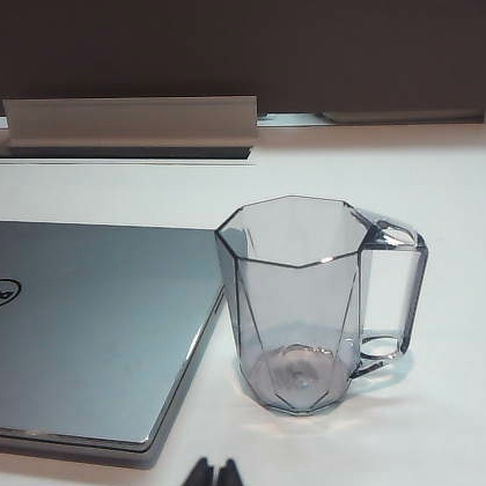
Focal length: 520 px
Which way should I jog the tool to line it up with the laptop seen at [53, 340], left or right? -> left
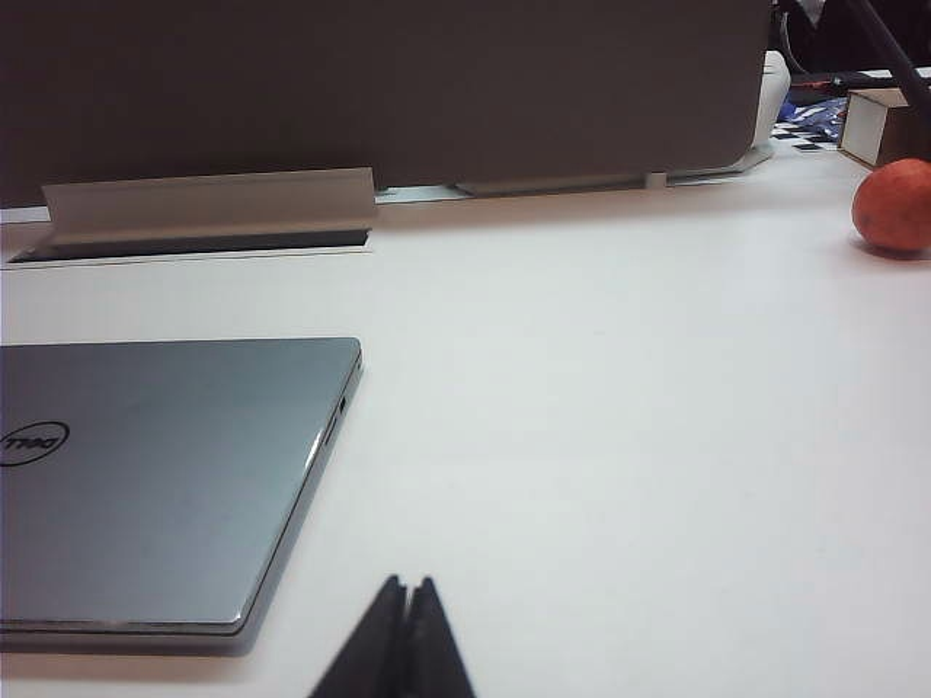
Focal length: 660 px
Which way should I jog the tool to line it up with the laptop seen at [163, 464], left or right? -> left
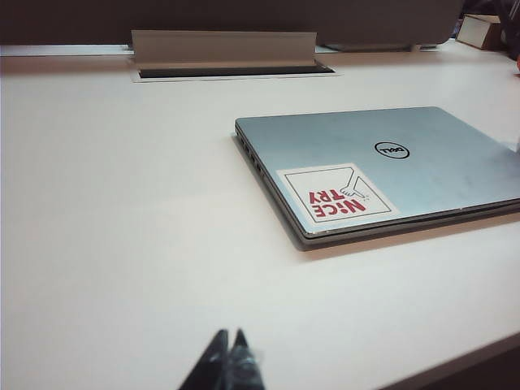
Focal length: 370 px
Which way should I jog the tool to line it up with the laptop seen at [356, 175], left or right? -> right
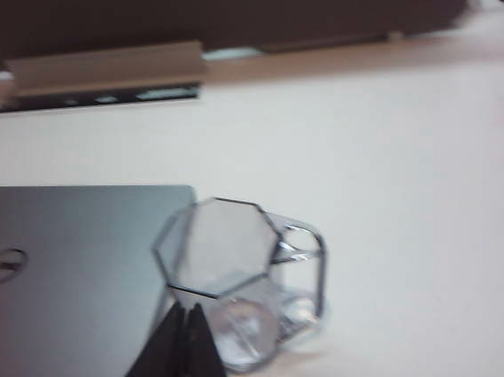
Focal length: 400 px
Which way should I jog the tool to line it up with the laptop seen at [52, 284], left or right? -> left
